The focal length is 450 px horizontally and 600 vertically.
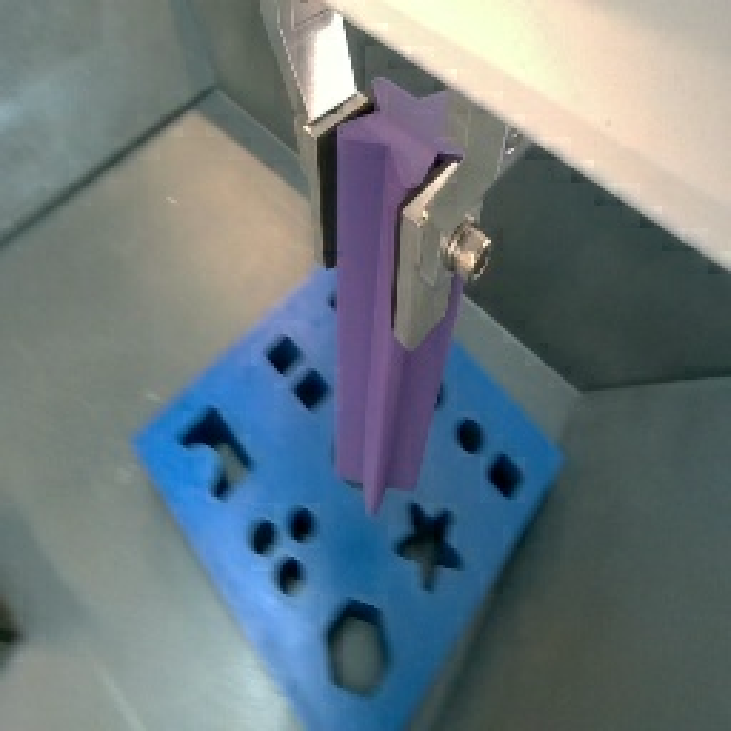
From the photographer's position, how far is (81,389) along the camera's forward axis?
386mm

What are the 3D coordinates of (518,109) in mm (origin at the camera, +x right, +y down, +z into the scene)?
(27, -32, 73)

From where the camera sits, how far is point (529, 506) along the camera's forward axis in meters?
0.320

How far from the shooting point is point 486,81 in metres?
0.075

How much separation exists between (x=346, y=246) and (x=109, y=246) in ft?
1.299

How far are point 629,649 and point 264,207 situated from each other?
0.429 meters

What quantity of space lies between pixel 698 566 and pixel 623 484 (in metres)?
0.069

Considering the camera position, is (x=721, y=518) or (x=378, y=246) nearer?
(x=378, y=246)

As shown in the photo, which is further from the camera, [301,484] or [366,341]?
[301,484]

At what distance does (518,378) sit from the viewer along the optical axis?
42.0cm

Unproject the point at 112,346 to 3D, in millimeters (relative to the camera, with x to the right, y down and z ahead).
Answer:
(-224, -13, 405)

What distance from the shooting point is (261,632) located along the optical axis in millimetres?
275

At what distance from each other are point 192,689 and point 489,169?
320mm

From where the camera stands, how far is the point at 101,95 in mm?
487

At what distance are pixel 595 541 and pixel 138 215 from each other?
1.573 ft

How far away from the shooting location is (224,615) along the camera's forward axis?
1.061 feet

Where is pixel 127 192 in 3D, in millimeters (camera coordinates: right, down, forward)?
(-251, -141, 482)

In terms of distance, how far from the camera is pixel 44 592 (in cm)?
32.1

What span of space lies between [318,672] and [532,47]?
0.893ft

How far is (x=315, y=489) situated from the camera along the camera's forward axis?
0.314 m

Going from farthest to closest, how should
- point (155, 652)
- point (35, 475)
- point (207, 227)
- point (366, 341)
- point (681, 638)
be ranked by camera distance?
1. point (207, 227)
2. point (35, 475)
3. point (155, 652)
4. point (681, 638)
5. point (366, 341)

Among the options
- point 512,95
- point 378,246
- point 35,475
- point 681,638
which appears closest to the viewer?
point 512,95

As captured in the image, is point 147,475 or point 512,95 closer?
point 512,95
